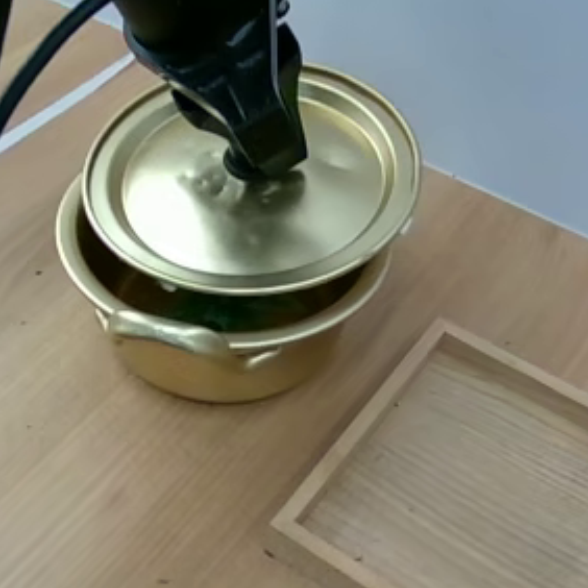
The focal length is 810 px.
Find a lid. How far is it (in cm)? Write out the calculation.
Location: (203, 230)
Edge pixels: (87, 206), (418, 164)
Apparent size = √((418 - 87)² + (206 - 164)²) = 334 px
Actual size ≈ 15.4 cm
Depth = focal length × actual size / apparent size = 810 × 15.4 / 334 = 37.3 cm
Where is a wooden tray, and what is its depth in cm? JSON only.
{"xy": [518, 528], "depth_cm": 38.1}
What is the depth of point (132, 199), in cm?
37.5
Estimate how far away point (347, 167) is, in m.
0.381
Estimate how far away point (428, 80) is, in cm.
51.7
